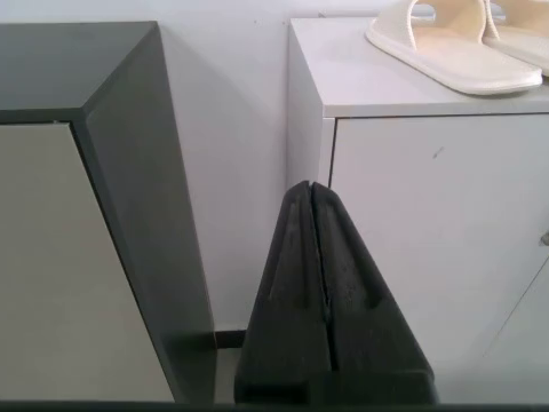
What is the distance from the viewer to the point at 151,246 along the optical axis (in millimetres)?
406

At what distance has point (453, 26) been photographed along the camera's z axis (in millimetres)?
424

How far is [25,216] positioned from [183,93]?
0.301 metres

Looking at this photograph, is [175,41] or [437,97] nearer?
[437,97]

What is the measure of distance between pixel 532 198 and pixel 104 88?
0.401 metres

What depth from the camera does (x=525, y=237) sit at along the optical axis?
1.256 feet

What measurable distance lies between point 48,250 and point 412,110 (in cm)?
33.4

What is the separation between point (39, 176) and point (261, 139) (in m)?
0.350

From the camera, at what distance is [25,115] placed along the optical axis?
0.275m

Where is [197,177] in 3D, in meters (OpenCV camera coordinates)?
(-0.127, -0.046, 0.618)

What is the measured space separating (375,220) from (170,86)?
355 mm

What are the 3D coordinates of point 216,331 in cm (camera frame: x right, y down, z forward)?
(-12.9, 28.1, 83.4)

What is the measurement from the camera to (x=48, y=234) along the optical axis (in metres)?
0.318

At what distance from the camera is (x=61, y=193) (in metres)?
0.296

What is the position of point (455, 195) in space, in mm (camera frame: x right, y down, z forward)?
(169, -10, 345)

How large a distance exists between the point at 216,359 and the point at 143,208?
1.893 ft

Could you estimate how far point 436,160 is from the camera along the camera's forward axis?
1.055ft

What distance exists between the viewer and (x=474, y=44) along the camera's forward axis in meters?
0.385

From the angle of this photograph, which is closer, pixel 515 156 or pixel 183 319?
pixel 515 156

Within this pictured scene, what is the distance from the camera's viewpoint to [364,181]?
13.15 inches
